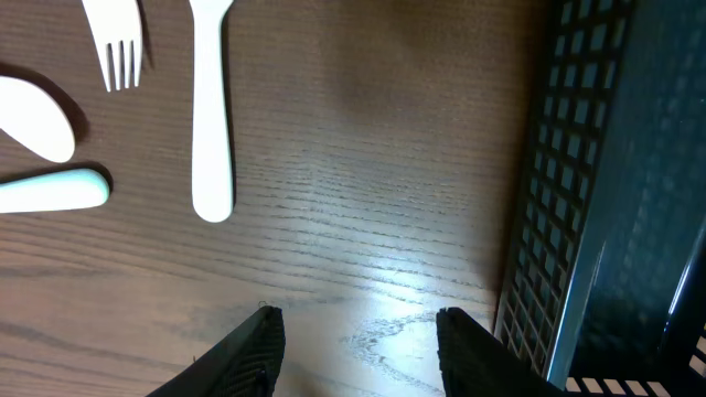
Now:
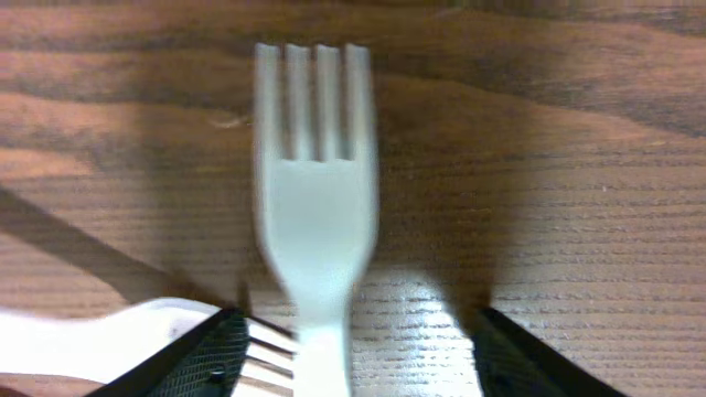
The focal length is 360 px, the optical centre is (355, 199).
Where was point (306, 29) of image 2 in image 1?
out of view
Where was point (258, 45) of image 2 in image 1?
out of view
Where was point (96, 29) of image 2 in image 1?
out of view
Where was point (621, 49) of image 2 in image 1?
out of view
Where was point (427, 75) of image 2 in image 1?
out of view
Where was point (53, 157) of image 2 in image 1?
out of view
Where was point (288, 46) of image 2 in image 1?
out of view
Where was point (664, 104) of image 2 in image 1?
out of view
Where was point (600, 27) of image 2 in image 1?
out of view
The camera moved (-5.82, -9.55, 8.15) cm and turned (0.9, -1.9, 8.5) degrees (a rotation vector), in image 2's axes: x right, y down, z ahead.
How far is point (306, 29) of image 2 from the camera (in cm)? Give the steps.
In image 1: out of view, so can't triangulate
Depth ≈ 7.5 cm
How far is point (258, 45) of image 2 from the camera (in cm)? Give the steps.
In image 1: out of view, so can't triangulate
Depth ≈ 7.6 cm
